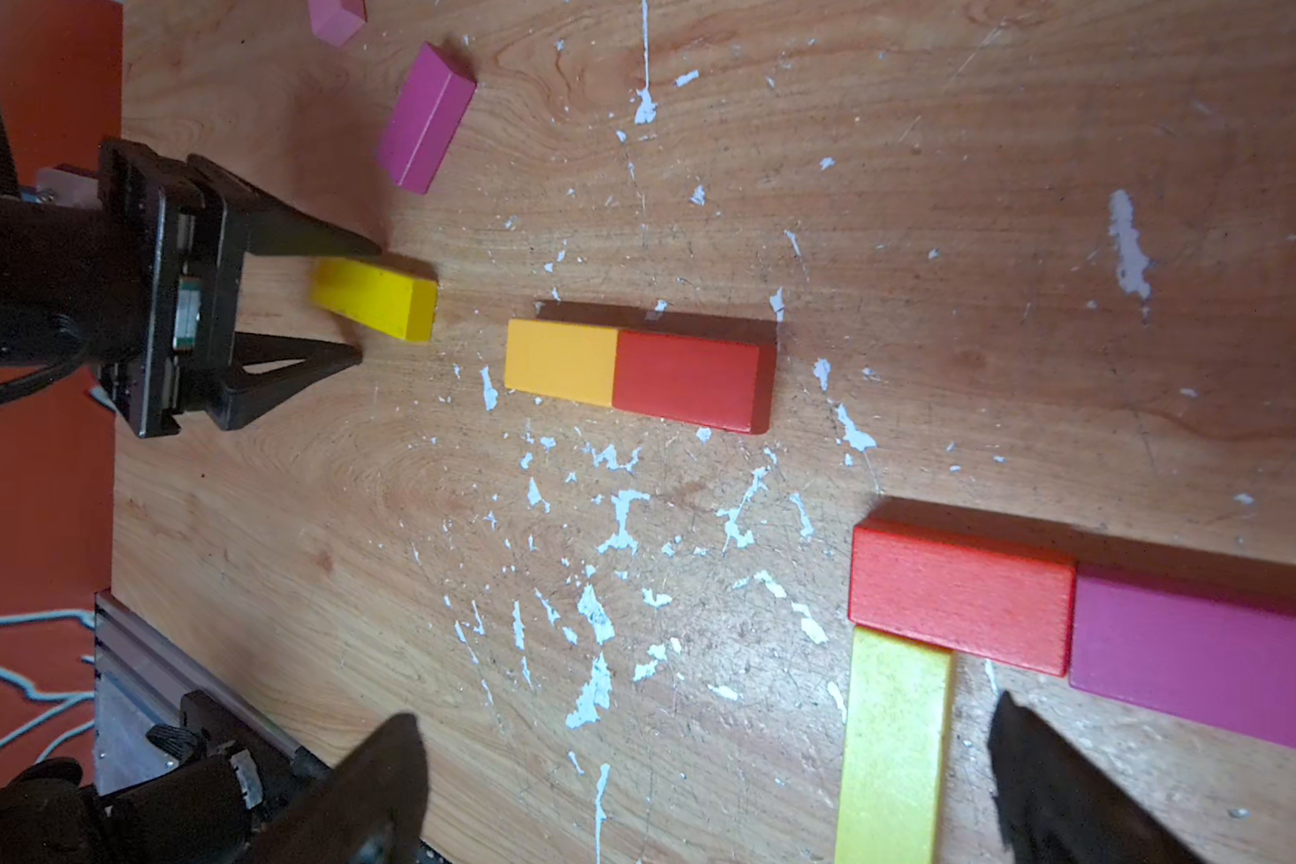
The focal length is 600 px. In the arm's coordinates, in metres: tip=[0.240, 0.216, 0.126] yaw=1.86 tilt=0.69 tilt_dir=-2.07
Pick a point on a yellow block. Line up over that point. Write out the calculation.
Yellow block: at (900, 672)
Where the gripper would land: (880, 587)
Offset right in the picture ≈ 0.006 m
Offset up in the picture ≈ -0.023 m
Picture right, in the arm's axes = (cos(yaw), sin(yaw)) = (cos(1.86), sin(1.86)) = (-0.285, 0.958)
Picture up, in the arm's axes = (-sin(yaw), cos(yaw)) = (-0.958, -0.285)
Move = offset right · picture right + offset up · picture up = 0.006 · (-0.285, 0.958) + (-0.023) · (-0.958, -0.285) = (0.020, 0.012) m
New position = tip + move = (0.240, 0.216) + (0.020, 0.012) = (0.260, 0.228) m
Length of the move = √(0.020² + 0.012²) = 0.023 m
Already lined up (within 0.02 m)? 0.023 ≥ 0.02, so no
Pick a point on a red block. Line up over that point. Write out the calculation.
Red block: at (959, 591)
Where the gripper would land: (880, 587)
Offset right in the picture ≈ 0.023 m
Offset up in the picture ≈ 0.003 m
Picture right, in the arm's axes = (cos(yaw), sin(yaw)) = (cos(1.86), sin(1.86)) = (-0.285, 0.958)
Picture up, in the arm's axes = (-sin(yaw), cos(yaw)) = (-0.958, -0.285)
Move = offset right · picture right + offset up · picture up = 0.023 · (-0.285, 0.958) + 0.003 · (-0.958, -0.285) = (-0.009, 0.021) m
New position = tip + move = (0.240, 0.216) + (-0.009, 0.021) = (0.231, 0.237) m
Length of the move = √((-0.009)² + 0.021²) = 0.023 m
Already lined up (within 0.02 m)? 0.023 ≥ 0.02, so no
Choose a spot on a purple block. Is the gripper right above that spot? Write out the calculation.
Purple block: at (1289, 676)
Where the gripper would land: (880, 587)
Offset right in the picture ≈ 0.091 m
Offset up in the picture ≈ -0.005 m
Picture right, in the arm's axes = (cos(yaw), sin(yaw)) = (cos(1.86), sin(1.86)) = (-0.285, 0.958)
Picture up, in the arm's axes = (-sin(yaw), cos(yaw)) = (-0.958, -0.285)
Move = offset right · picture right + offset up · picture up = 0.091 · (-0.285, 0.958) + (-0.005) · (-0.958, -0.285) = (-0.021, 0.089) m
New position = tip + move = (0.240, 0.216) + (-0.021, 0.089) = (0.219, 0.305) m
Length of the move = √((-0.021)² + 0.089²) = 0.091 m
Lined up (within 0.02 m)? 0.091 ≥ 0.02, so no
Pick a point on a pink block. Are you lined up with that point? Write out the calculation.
Pink block: at (435, 94)
Where the gripper would land: (880, 587)
Offset right in the picture ≈ -0.210 m
Offset up in the picture ≈ 0.190 m
Picture right, in the arm's axes = (cos(yaw), sin(yaw)) = (cos(1.86), sin(1.86)) = (-0.285, 0.958)
Picture up, in the arm's axes = (-sin(yaw), cos(yaw)) = (-0.958, -0.285)
Move = offset right · picture right + offset up · picture up = -0.210 · (-0.285, 0.958) + 0.190 · (-0.958, -0.285) = (-0.122, -0.255) m
New position = tip + move = (0.240, 0.216) + (-0.122, -0.255) = (0.118, -0.039) m
Length of the move = √((-0.122)² + (-0.255)²) = 0.283 m
Lined up (within 0.02 m)? 0.283 ≥ 0.02, so no
